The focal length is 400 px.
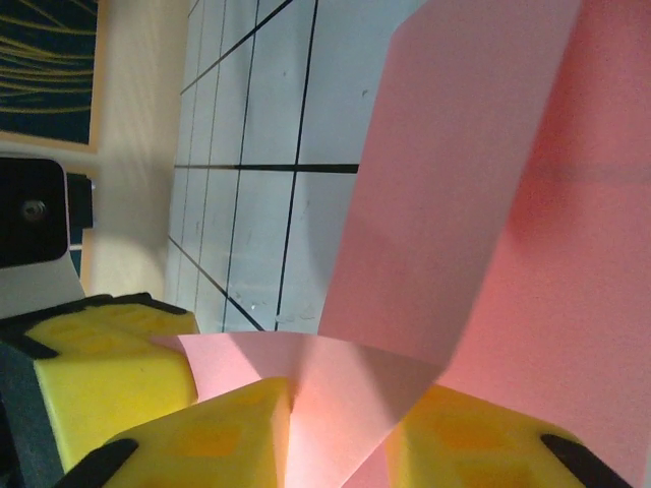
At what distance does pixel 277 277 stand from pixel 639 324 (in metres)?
0.18

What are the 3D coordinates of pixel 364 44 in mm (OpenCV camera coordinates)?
(17, -86, 167)

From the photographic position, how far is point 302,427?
0.09 meters

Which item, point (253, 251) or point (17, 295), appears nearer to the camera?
point (17, 295)

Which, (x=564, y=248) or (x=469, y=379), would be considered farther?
(x=469, y=379)

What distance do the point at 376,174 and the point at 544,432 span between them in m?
0.11

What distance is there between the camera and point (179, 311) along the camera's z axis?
0.15m

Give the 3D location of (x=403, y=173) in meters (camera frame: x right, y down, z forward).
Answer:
(0.028, -0.026, 0.142)

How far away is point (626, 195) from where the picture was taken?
81 mm

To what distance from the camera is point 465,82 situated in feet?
0.39

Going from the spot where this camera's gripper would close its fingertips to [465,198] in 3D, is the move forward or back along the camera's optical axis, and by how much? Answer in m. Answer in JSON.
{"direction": "forward", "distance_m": 0.024}

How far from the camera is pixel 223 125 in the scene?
35.2 cm

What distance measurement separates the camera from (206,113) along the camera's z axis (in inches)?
16.10

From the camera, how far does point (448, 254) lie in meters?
0.12

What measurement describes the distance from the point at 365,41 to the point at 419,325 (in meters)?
0.12

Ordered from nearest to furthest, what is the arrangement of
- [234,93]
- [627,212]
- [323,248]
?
[627,212] → [323,248] → [234,93]

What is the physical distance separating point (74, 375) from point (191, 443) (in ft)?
0.18

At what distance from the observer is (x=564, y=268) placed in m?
0.09

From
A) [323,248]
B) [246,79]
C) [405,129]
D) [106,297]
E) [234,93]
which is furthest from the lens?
[234,93]

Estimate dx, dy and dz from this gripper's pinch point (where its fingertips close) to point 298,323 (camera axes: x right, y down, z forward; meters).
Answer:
(-0.016, 0.004, 0.114)

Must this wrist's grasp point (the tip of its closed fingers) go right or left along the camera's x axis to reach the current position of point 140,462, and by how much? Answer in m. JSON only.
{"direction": "left", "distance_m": 0.029}

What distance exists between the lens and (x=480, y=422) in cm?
6.9

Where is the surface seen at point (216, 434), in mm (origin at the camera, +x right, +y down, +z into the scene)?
(-19, 33, 71)

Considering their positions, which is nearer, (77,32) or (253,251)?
(253,251)

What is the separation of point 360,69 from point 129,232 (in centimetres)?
55.5

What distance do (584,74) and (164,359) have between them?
0.12 m

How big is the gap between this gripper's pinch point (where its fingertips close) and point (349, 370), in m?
0.01
